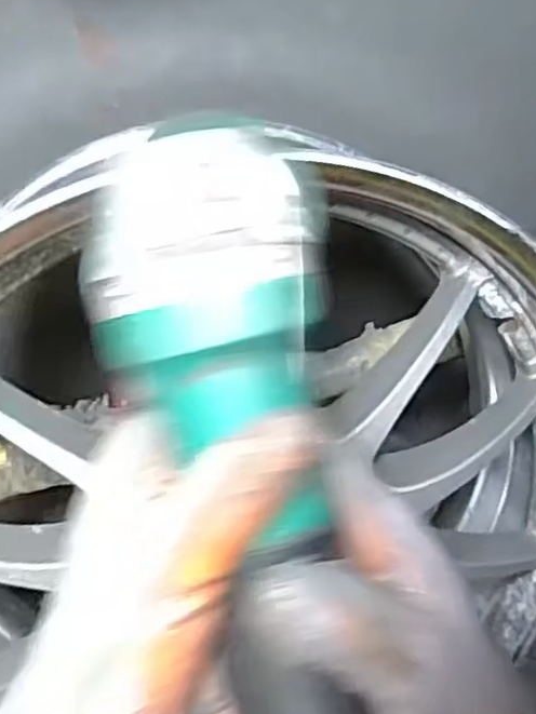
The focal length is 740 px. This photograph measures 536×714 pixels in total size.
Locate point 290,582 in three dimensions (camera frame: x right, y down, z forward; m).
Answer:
(0.008, 0.068, 0.248)

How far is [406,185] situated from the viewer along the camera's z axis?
0.36m

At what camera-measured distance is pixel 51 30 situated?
504 millimetres

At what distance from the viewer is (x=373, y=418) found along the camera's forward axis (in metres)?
0.42

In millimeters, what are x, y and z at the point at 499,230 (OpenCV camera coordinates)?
(124, -68, 380)

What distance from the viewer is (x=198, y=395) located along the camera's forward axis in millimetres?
272

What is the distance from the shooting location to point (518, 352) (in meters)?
0.47

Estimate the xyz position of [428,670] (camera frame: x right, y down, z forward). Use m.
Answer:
(0.051, 0.095, 0.250)

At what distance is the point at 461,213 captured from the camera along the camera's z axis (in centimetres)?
37.2

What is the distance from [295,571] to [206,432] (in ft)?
0.18

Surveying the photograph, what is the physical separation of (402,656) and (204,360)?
4.46 inches

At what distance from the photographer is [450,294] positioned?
1.422 feet

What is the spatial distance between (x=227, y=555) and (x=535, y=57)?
22.77 inches

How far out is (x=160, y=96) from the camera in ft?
1.93

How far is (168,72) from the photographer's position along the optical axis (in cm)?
56.9

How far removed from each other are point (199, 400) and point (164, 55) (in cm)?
37.8
